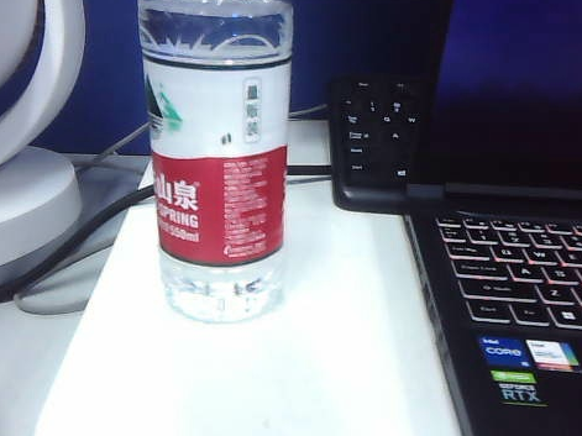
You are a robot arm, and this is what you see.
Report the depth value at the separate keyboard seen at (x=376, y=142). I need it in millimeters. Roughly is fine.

433

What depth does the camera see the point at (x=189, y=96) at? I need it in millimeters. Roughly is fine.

226

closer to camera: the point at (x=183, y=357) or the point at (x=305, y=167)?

point at (x=183, y=357)

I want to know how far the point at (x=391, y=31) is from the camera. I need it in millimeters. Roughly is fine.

563

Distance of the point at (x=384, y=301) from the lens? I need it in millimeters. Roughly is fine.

302

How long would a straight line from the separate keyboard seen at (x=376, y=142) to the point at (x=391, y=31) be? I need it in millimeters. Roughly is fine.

183

